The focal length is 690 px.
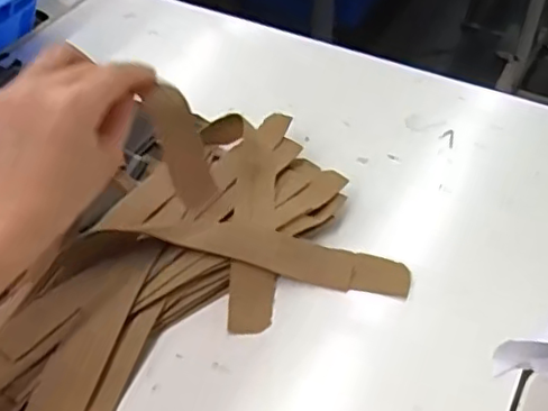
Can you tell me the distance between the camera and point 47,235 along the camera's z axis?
36.5 cm

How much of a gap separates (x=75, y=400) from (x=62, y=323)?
0.048 metres

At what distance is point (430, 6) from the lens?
85.09 inches

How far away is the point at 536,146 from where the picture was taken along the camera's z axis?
52.6 cm

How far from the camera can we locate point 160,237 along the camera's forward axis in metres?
0.459

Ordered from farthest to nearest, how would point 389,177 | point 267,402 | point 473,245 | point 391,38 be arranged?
1. point 391,38
2. point 389,177
3. point 473,245
4. point 267,402

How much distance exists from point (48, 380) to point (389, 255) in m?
0.226

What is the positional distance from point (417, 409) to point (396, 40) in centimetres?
194.6

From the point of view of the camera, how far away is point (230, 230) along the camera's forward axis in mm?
462

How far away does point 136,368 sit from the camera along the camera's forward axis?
0.406 meters

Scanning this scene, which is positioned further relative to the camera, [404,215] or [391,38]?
[391,38]

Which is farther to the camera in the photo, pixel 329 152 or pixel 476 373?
pixel 329 152

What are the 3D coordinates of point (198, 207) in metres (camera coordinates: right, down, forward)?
(-0.051, 0.001, 0.467)

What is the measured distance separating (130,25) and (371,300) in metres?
0.403

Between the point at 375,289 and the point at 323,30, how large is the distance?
45.47 inches

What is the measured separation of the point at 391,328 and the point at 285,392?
7.9 centimetres

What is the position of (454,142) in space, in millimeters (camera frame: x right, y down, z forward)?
(144, -51, 543)

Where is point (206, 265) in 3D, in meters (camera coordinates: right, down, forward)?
(-0.044, 0.039, 0.445)

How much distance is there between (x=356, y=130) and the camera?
558 millimetres

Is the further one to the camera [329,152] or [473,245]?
[329,152]

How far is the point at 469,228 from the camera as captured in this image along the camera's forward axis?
0.475 metres

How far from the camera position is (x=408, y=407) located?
390mm

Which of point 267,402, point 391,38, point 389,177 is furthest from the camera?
point 391,38
